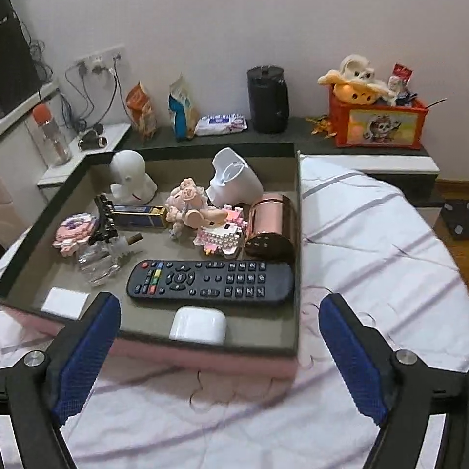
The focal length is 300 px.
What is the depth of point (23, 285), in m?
0.27
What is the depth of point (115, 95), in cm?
116.2
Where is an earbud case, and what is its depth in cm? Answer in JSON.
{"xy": [198, 324], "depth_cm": 22.1}
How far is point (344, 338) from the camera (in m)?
0.09
